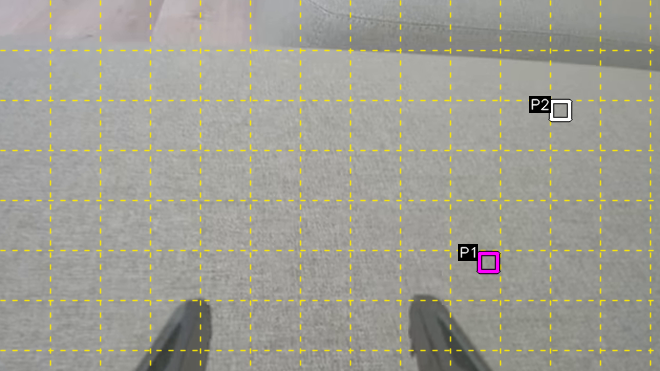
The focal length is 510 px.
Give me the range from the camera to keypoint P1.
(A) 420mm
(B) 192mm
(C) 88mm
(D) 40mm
B
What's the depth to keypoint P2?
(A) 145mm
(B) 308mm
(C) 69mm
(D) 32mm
B
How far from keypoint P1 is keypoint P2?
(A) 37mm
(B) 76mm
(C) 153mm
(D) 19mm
C
